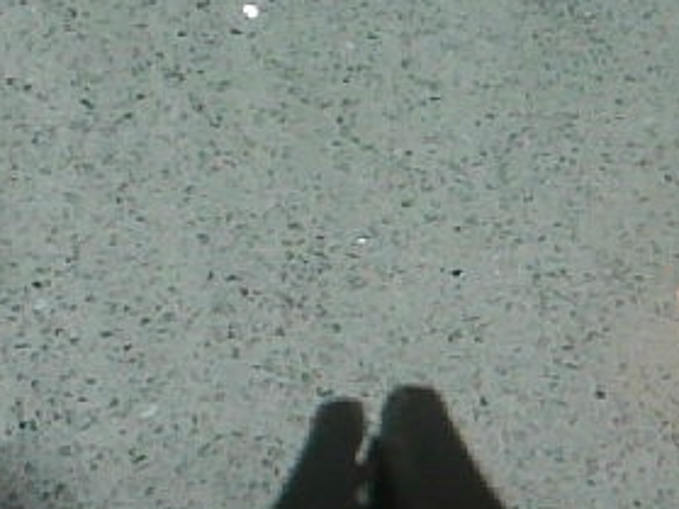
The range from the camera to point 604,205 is 33.6 centimetres.
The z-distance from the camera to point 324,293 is 31.4 centimetres.
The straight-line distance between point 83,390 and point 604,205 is 15.0 centimetres.
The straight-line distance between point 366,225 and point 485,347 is 4.6 centimetres.
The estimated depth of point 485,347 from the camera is 31.1 centimetres.
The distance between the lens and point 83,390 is 29.6 centimetres.
